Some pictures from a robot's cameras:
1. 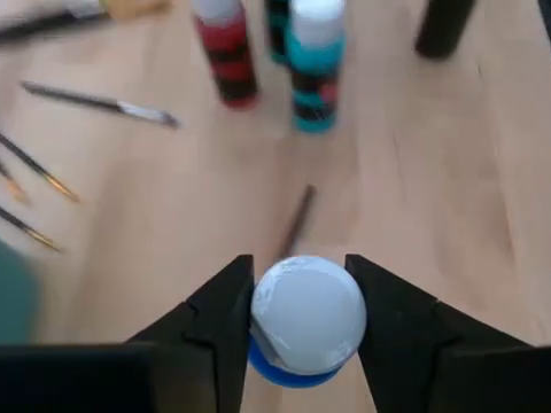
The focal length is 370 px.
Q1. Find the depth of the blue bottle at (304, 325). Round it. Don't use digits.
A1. nine centimetres

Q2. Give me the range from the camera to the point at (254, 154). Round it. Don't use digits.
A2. twenty-eight centimetres

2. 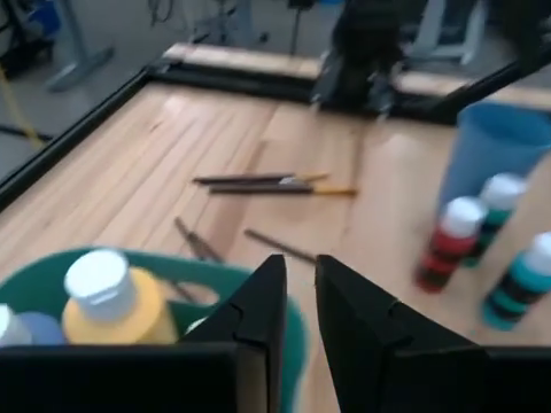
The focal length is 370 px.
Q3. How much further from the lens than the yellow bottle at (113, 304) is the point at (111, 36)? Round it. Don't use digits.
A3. two hundred eighty-seven centimetres

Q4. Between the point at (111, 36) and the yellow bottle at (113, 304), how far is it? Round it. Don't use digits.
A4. three hundred forty-seven centimetres

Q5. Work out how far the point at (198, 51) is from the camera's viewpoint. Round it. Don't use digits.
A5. seventy-five centimetres

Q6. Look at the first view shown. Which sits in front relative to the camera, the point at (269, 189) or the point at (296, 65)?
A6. the point at (296, 65)

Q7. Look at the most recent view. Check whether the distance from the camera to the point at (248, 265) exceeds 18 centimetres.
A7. yes

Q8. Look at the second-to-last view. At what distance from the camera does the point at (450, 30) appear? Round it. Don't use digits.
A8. twenty-seven centimetres

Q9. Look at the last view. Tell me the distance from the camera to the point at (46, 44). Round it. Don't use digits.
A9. two hundred sixty-five centimetres

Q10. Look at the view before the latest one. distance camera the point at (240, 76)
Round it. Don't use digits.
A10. twenty-six centimetres

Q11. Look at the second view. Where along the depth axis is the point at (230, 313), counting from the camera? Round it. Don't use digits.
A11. seven centimetres

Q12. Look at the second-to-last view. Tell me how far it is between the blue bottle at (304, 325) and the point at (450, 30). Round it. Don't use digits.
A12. twenty-seven centimetres

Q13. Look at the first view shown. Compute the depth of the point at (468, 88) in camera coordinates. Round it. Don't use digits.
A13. twenty-eight centimetres

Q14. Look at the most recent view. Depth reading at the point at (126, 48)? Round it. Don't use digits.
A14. two hundred eighty-seven centimetres

